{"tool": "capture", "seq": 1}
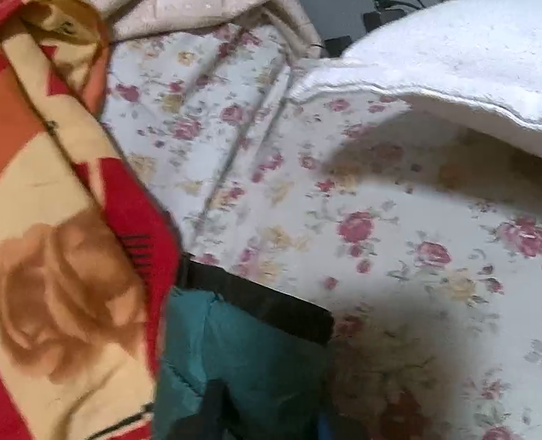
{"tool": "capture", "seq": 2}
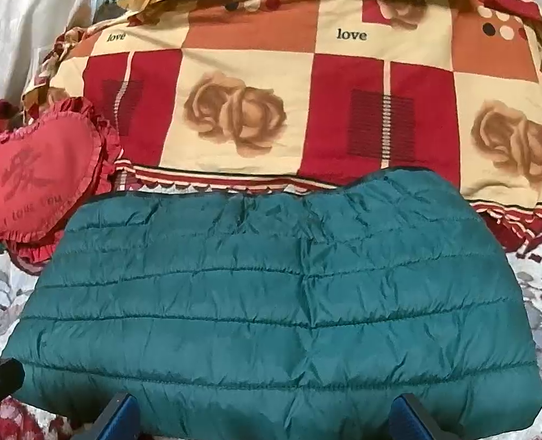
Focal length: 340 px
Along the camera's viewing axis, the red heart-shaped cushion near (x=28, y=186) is 0.569 m out.
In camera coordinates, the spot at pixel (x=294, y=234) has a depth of 0.280 m.
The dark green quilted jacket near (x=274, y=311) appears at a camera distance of 0.212 m.
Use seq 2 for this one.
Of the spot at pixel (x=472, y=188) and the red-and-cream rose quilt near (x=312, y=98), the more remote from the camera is the red-and-cream rose quilt near (x=312, y=98).
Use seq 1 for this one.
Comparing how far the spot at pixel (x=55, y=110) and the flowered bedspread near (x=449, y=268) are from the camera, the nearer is the flowered bedspread near (x=449, y=268).
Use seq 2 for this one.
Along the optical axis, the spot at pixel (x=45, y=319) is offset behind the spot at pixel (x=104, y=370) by 0.053 m.
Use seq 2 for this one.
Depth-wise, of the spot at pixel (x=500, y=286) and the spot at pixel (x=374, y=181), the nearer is the spot at pixel (x=500, y=286).
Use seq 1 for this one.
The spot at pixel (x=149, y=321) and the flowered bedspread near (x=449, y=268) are 0.214 m apart.
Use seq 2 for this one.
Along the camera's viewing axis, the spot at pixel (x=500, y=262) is 0.215 m out.
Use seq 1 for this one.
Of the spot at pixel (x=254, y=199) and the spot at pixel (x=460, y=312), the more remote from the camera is the spot at pixel (x=254, y=199).
